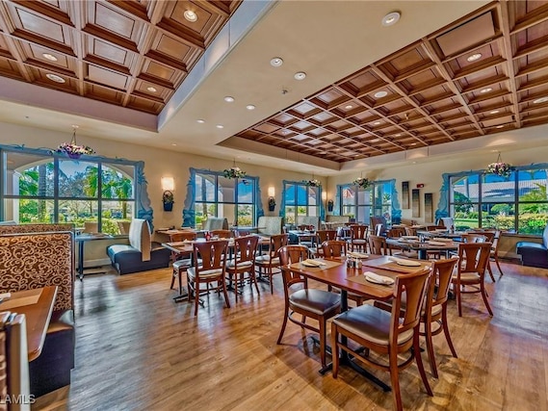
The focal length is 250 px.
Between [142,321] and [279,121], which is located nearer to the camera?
[142,321]

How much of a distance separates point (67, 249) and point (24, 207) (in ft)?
14.8

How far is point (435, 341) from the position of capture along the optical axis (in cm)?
256

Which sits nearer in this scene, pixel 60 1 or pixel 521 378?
pixel 521 378

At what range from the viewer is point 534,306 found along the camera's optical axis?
11.1 feet

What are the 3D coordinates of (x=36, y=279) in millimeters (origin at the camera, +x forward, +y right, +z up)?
(2101, -1996, -623)

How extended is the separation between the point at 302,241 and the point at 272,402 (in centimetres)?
576

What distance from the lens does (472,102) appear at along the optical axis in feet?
14.8

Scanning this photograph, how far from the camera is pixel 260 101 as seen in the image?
3.91 metres

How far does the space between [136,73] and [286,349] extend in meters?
4.23

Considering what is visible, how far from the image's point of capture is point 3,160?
4941 millimetres

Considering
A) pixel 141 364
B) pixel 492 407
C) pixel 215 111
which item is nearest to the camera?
pixel 492 407

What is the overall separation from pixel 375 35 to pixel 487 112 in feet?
14.0

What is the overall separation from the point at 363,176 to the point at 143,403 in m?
9.71

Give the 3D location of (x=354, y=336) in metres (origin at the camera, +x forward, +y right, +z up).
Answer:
(1.84, 0.61, -0.98)

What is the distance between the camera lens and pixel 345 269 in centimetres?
240

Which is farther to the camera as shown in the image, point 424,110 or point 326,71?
point 424,110

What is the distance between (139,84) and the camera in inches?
161

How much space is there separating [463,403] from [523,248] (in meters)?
6.05

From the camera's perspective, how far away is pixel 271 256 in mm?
3987

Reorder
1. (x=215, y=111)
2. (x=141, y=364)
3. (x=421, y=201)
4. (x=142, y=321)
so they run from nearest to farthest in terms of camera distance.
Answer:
1. (x=141, y=364)
2. (x=142, y=321)
3. (x=215, y=111)
4. (x=421, y=201)

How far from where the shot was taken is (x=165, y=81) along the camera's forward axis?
4030 mm

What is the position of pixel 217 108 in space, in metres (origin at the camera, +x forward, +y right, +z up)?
(4.09, -0.94, 1.61)
